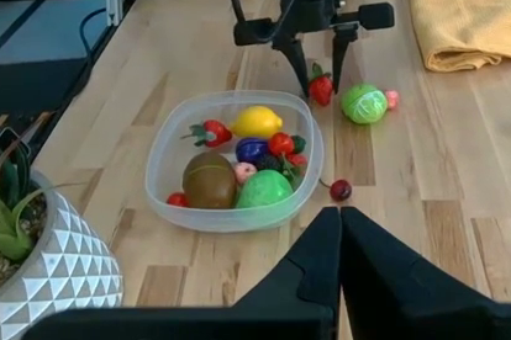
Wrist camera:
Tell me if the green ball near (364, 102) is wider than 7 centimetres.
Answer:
No.
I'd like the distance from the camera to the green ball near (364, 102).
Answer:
Approximately 45.1 centimetres.
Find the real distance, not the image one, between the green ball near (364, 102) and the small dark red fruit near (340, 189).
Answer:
Approximately 11.0 centimetres.
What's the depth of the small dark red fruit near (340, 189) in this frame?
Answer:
Approximately 40.2 centimetres.
